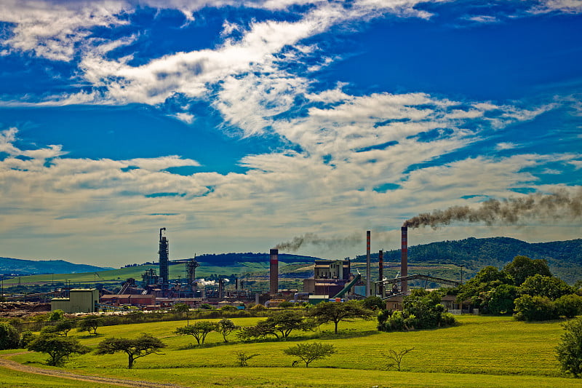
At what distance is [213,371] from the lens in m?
67.5

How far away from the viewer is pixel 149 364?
3056 inches

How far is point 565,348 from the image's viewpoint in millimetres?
61188

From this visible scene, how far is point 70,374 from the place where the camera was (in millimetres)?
65750

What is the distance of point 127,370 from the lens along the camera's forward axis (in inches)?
2808

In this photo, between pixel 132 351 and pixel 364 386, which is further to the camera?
pixel 132 351

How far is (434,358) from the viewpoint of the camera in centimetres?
7294

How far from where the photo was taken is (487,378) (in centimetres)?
6162

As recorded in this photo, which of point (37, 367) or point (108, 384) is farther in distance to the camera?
point (37, 367)

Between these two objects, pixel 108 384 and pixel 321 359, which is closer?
pixel 108 384

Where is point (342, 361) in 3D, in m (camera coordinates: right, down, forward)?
(6.93, 22.62, 74.62)

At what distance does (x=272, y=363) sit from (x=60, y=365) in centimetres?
3048

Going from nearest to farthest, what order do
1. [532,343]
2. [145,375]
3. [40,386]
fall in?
[40,386] < [145,375] < [532,343]

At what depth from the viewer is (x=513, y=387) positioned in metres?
54.8

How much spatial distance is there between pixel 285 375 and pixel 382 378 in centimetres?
1111

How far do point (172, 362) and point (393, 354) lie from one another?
30835mm

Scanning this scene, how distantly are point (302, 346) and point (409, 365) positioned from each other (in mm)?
14517

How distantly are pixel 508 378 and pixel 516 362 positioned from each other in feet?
23.7

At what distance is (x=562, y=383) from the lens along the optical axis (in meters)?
56.2

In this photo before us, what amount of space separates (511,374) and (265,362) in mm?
31813

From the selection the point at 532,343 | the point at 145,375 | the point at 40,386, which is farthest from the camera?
the point at 532,343

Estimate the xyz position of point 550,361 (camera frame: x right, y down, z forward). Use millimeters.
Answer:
(31336, 20217, 66688)

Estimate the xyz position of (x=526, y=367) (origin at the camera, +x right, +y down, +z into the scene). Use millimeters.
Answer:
(28009, 20693, 65688)
